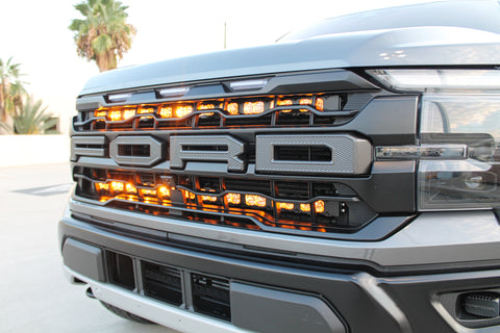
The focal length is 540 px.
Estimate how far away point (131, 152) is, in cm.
162.7
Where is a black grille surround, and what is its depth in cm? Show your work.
Location: (244, 186)
Edge pixels: (72, 152), (413, 174)
Size in pixels = √((413 − 72)² + (174 − 152)²) = 342 px
Real size ≈ 89.1 cm
Distance from the camera = focal length × real size ÷ size in pixels = 540 × 89.1 ÷ 342 = 140.7 cm
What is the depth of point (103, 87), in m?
1.730
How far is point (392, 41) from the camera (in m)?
1.236
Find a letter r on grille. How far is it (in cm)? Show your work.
Location: (206, 151)
Edge pixels: (170, 149), (242, 152)
Size in pixels = √((242 − 170)² + (152 − 149)²) = 72 px
Real size ≈ 18.9 cm
Distance from the camera = focal length × real size ÷ size in pixels = 540 × 18.9 ÷ 72 = 141.8 cm
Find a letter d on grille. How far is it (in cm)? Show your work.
Location: (313, 154)
Edge pixels: (256, 154), (371, 155)
Size in pixels = √((371 − 256)² + (155 − 154)²) = 115 px
Real size ≈ 26.8 cm
Distance from the camera = focal length × real size ÷ size in pixels = 540 × 26.8 ÷ 115 = 125.8 cm
